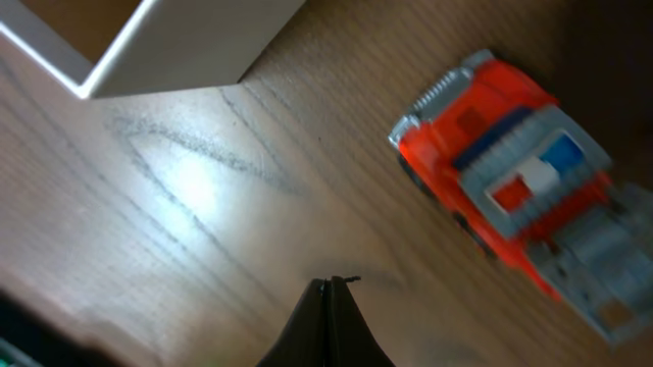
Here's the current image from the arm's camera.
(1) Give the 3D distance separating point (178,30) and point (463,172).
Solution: 9.5 cm
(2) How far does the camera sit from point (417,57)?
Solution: 16.0 cm
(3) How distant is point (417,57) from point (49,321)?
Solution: 29.4 cm
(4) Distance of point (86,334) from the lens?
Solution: 23.1 cm
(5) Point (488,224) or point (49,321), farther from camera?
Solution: point (49,321)
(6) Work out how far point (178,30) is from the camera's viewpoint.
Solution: 7.4 cm
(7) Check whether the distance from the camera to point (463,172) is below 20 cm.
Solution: yes
